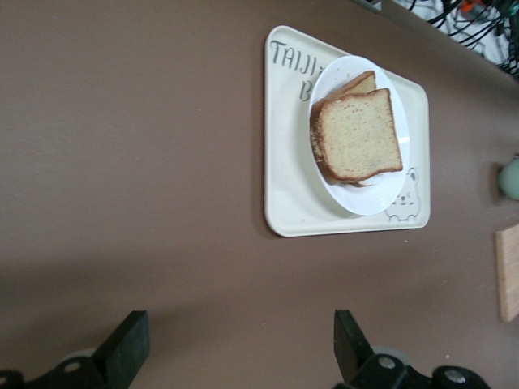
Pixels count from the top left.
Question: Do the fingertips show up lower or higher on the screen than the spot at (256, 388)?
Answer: Higher

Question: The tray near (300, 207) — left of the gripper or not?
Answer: Nope

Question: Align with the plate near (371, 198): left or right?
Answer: Right

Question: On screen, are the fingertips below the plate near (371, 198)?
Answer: Yep

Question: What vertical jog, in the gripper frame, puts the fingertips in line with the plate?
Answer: 3.2 cm up

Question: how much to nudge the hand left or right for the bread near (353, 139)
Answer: 12.5 cm to the right

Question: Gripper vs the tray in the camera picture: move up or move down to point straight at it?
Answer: Up

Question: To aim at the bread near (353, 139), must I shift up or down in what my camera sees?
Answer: Up

